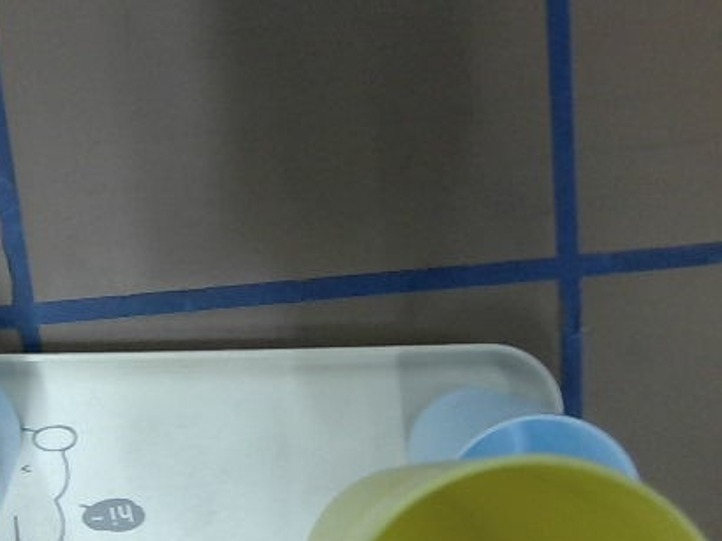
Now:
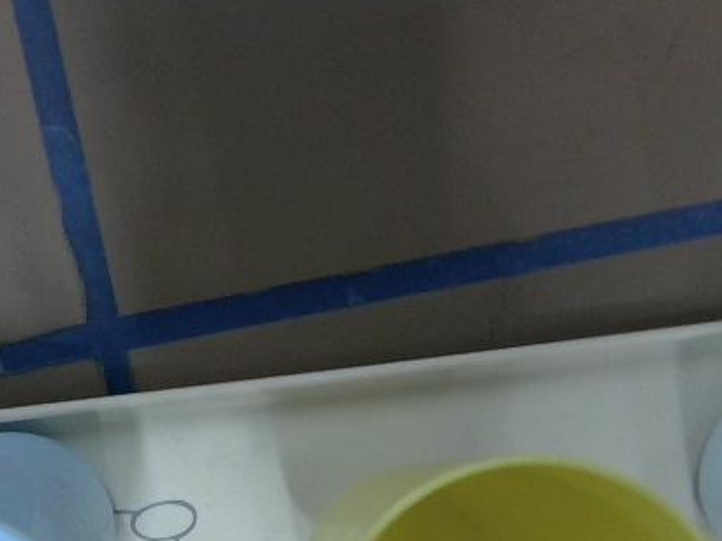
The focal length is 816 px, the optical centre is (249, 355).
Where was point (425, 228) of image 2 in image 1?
[239, 265]
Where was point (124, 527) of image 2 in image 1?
[27, 440]
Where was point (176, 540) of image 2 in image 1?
[62, 452]
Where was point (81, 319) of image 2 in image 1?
[9, 302]
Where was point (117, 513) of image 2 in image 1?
[23, 430]
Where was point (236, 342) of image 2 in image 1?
[111, 327]
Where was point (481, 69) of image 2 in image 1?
[281, 167]
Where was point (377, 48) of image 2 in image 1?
[215, 147]
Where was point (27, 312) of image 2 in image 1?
out of view
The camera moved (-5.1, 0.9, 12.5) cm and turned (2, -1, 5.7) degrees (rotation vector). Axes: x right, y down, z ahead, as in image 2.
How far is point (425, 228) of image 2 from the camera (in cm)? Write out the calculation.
Same point in image 1: (239, 265)
Lens distortion: small
Corrected for the turn = (239, 265) rotated by (-2, 1, -5.7) degrees = (246, 294)
Disparity in x = 246 - 425 = -179 px
Pixels from centre = 246 - 249 = -3 px
Depth = (focal length · move right - pixels from centre · move ahead) / disparity = (816 · (-5.1) - (-3) · 12.5) / (-179) = (-4161.6 - (-37.5)) / (-179) = -4124.1 / (-179) = 23.0 cm
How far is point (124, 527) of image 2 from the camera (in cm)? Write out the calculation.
Same point in image 1: (27, 440)
Lens distortion: small
Corrected for the turn = (27, 440) rotated by (-2, 1, -5.7) degrees = (52, 489)
Disparity in x = 52 - 124 = -72 px
Pixels from centre = 52 - 249 = -197 px
Depth = (focal length · move right - pixels from centre · move ahead) / disparity = (816 · (-5.1) - (-197) · 12.5) / (-72) = (-4161.6 - (-2462.5)) / (-72) = -1699.1 / (-72) = 23.6 cm
